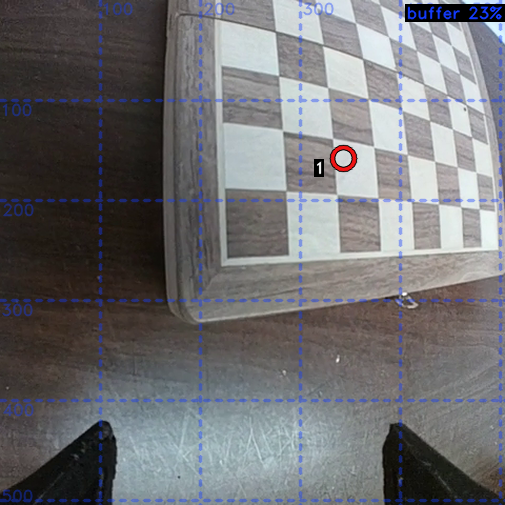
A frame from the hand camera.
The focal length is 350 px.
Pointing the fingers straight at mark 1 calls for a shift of 48 mm right and 64 mm up.
